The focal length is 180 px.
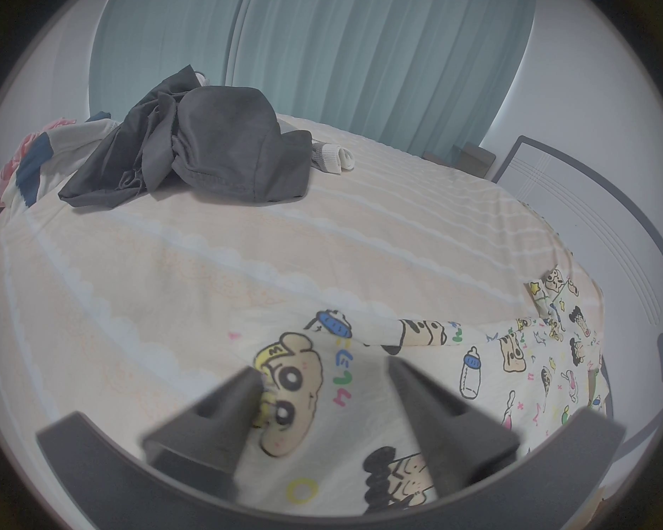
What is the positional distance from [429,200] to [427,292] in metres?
0.267

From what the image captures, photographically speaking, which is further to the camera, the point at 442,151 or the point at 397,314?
the point at 442,151

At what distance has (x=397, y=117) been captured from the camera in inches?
36.95

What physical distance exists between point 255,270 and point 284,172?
4.66 inches

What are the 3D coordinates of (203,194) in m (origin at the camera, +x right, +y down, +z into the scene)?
(-0.132, -0.074, 0.160)

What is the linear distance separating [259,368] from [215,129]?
7.81 inches

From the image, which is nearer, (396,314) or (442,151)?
(396,314)

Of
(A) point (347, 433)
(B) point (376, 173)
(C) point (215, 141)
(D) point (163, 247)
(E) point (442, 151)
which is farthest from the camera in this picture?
(E) point (442, 151)

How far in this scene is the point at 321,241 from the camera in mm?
156

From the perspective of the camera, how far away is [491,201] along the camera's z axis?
442 mm

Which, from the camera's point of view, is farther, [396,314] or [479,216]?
[479,216]

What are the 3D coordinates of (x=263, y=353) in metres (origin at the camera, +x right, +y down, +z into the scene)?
(-0.033, 0.043, 0.081)

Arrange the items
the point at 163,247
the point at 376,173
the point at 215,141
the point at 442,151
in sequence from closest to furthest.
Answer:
the point at 163,247 → the point at 215,141 → the point at 376,173 → the point at 442,151

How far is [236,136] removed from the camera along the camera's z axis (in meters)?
0.145

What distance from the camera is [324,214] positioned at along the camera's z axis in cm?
18.8

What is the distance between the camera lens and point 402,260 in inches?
6.67

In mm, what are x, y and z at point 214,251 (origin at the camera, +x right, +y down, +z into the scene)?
(-84, -10, 118)

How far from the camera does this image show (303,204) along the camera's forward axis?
0.628 ft

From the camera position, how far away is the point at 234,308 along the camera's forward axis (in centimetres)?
9.5

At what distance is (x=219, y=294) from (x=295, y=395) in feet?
0.231

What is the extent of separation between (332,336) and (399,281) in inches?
3.20

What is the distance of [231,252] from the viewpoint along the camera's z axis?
0.122 meters

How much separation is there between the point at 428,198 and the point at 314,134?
423 mm
